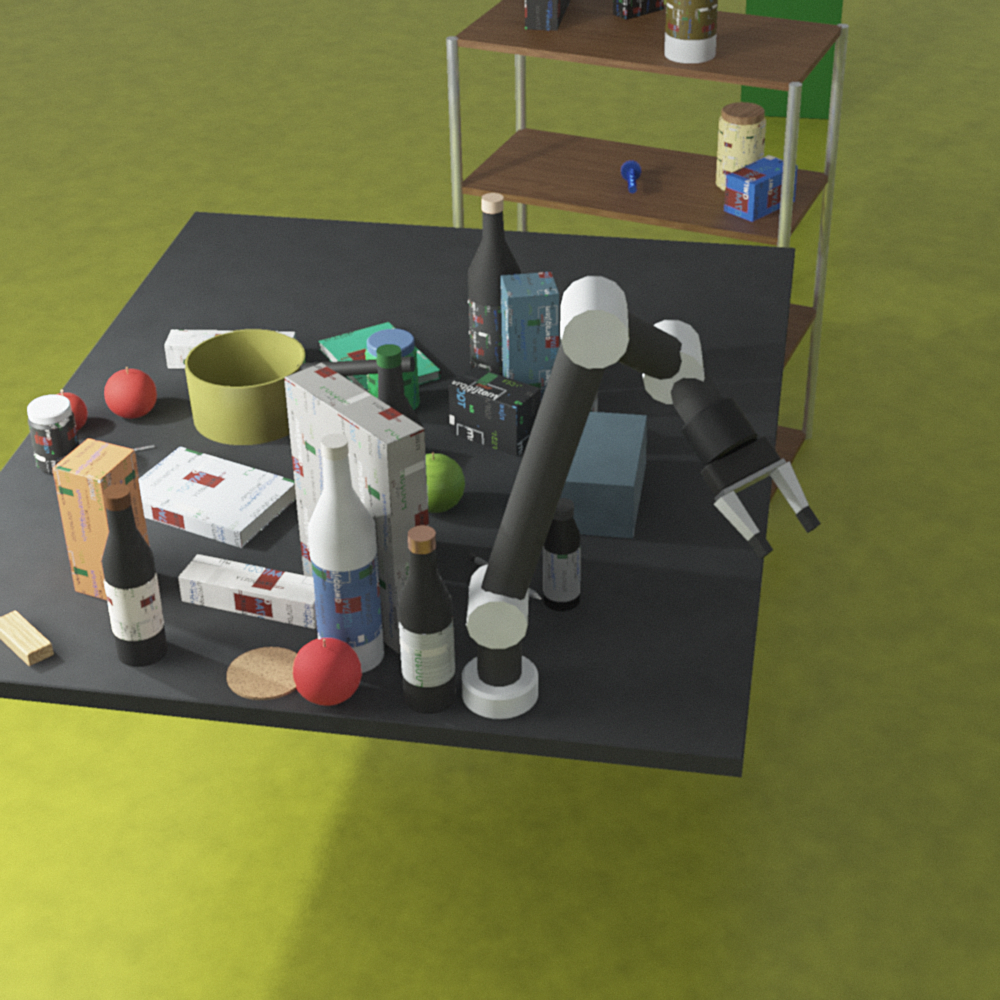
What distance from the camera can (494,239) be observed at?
2.545m

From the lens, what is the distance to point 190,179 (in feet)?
16.141

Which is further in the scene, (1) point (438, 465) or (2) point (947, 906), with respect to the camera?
(2) point (947, 906)

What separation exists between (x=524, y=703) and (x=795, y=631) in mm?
1266

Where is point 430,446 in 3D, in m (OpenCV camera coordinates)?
(-0.098, -0.075, 2.554)

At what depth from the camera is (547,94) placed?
5386 millimetres

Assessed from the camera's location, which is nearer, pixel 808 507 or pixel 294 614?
pixel 808 507

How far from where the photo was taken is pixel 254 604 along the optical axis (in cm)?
222.3

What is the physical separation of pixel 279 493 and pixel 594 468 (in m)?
0.423

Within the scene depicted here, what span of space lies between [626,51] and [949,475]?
43.19 inches

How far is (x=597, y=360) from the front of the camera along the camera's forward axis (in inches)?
71.11

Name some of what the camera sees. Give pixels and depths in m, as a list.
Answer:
- bottle (426, 629): 2.007 m
- box (249, 590): 2.215 m

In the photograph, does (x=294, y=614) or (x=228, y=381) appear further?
(x=228, y=381)

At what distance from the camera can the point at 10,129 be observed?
17.192ft

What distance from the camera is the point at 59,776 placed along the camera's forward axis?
9.664 feet

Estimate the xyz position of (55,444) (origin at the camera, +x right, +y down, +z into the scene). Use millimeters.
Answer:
(-608, -76, 2481)

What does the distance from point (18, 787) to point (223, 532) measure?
82.0cm

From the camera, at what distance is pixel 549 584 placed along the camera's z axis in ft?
7.267
